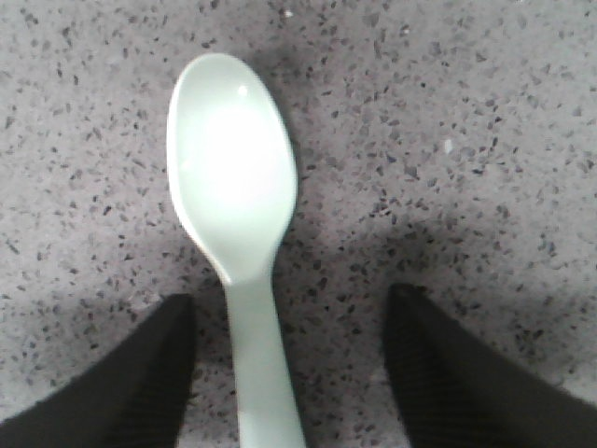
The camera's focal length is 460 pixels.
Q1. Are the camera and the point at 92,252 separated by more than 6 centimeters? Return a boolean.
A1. True

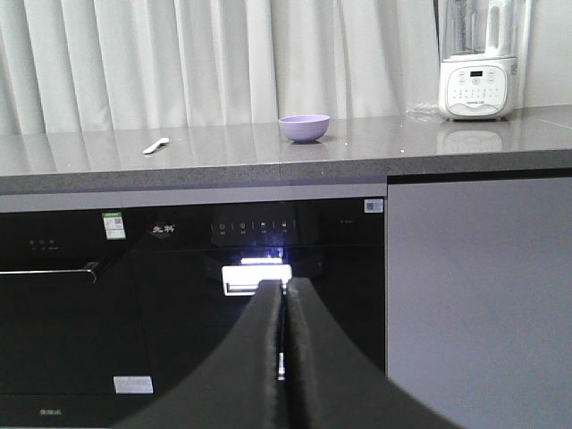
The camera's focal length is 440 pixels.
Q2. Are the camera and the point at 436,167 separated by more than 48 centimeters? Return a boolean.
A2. True

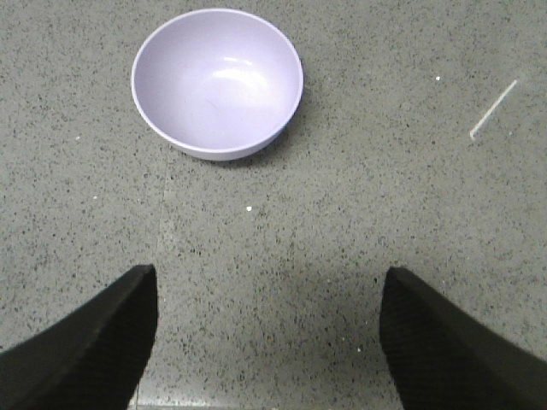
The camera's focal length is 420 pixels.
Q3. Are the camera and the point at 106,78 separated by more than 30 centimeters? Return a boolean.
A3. True

